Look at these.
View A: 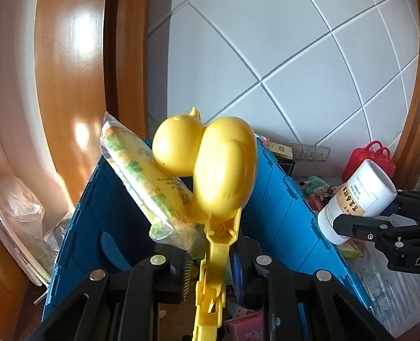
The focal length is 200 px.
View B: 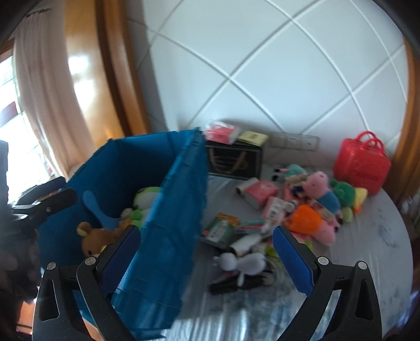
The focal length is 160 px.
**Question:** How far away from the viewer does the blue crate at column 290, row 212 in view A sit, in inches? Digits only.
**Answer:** 13.6

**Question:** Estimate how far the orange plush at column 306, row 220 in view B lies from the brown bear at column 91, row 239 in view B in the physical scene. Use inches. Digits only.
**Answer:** 24.1

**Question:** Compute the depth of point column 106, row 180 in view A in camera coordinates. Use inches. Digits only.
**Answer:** 14.5

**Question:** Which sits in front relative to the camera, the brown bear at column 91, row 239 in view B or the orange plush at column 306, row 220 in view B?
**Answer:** brown bear

